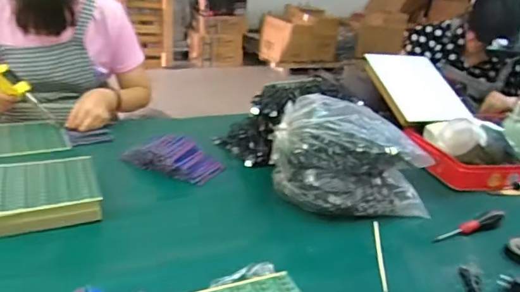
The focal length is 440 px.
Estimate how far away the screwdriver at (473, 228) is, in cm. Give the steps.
Edge pixels: (435, 237), (503, 218)
Physical span across the view ≈ 13.0 cm
Span in pixels = √((503 - 435)² + (237 - 218)²) = 71 px
Distance from the camera = focal length × physical span / span in pixels = 440 × 13.0 / 71 = 80.6 cm
